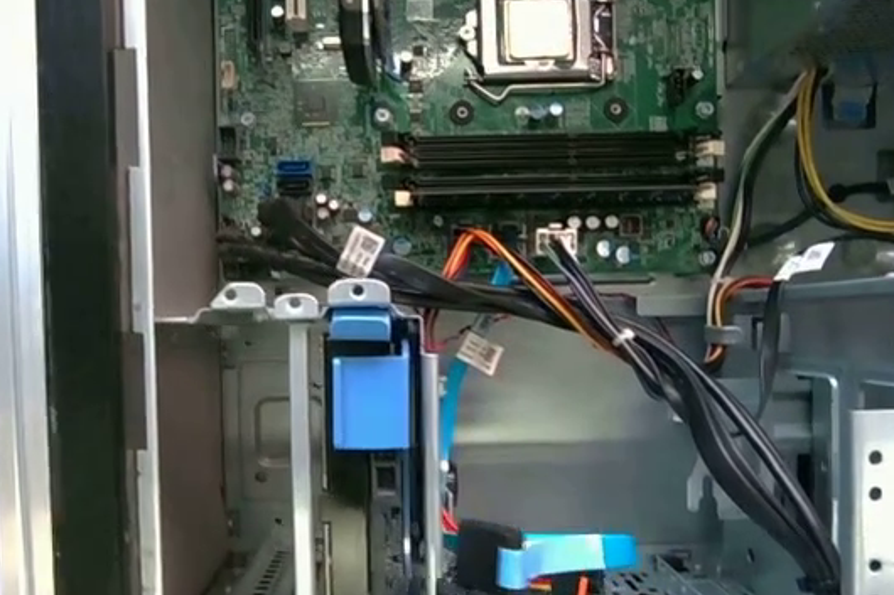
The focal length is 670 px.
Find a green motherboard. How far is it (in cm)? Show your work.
Position in the image: (294, 108)
Endpoints: (220, 103), (717, 103)
Size in pixels = 717 - 220 = 497 px
Physical size ≈ 24.4 cm
Distance from the camera = focal length * physical size / size in pixels = 670 * 24.4 / 497 = 32.9 cm
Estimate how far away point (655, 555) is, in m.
0.345
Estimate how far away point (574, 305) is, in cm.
28.1
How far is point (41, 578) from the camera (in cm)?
35.2
